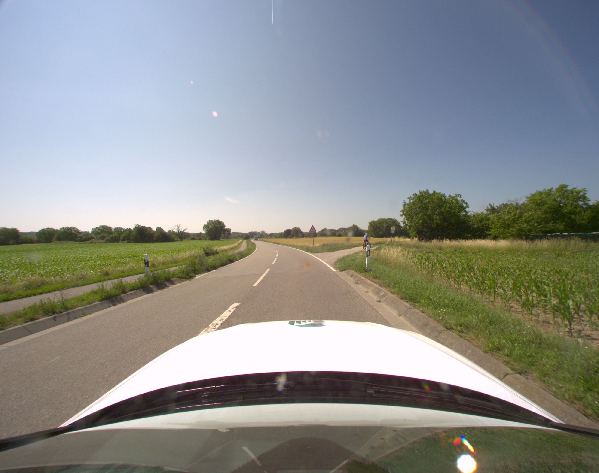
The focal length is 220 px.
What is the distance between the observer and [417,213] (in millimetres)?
43970

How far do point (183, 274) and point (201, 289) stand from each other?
129 inches

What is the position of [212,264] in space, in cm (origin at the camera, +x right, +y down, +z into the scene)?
(-513, 161, 1258)

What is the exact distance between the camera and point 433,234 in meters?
42.8

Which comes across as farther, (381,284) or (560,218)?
(560,218)

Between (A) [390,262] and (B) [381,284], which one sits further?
(A) [390,262]

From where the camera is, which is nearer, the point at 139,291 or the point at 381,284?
the point at 381,284

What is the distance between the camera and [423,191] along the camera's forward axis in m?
45.4

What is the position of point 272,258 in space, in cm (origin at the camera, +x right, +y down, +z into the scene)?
(-248, 179, 1770)

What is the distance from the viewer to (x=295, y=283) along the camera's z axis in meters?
7.35

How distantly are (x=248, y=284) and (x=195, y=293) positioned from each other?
1.60m

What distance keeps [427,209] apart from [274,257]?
121 feet

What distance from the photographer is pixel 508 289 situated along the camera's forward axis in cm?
630

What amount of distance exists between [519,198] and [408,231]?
1809 centimetres

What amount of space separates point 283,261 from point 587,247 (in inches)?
1082

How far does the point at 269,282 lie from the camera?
25.4ft

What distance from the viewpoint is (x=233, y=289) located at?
6938 millimetres

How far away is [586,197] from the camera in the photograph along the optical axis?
35.2m

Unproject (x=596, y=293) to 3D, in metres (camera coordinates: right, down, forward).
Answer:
(7.22, 1.42, 5.53)

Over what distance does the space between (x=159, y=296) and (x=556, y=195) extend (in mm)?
55012

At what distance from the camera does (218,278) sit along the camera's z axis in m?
9.47

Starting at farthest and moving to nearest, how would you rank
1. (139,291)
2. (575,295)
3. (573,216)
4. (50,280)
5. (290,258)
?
(573,216) > (290,258) > (50,280) > (139,291) > (575,295)

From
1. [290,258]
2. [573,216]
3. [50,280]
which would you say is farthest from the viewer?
[573,216]
